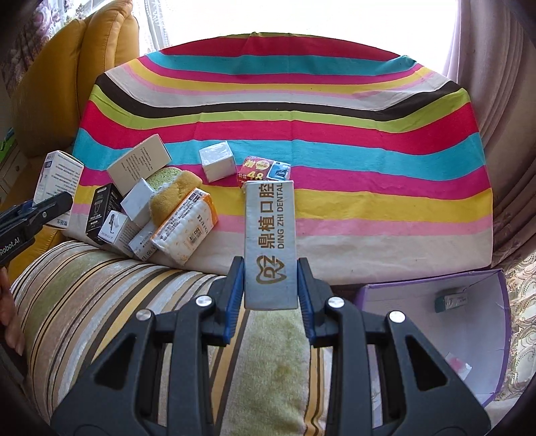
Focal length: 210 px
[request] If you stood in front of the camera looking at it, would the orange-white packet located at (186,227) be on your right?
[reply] yes
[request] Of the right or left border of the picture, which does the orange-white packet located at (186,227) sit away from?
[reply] right
